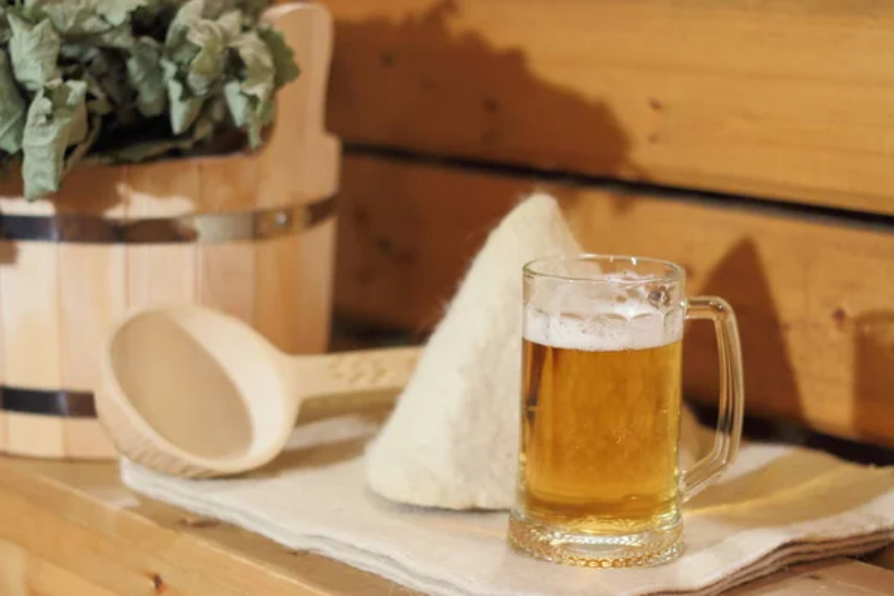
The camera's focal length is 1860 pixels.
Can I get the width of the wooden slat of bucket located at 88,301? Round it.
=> 4 cm.
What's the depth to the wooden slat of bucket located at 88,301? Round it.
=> 116 cm.
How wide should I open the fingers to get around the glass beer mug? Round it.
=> 12 cm.
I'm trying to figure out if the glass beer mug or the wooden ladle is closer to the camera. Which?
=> The glass beer mug.
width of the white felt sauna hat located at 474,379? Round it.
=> 19 cm.
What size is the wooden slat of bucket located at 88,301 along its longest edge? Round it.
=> 18 cm.
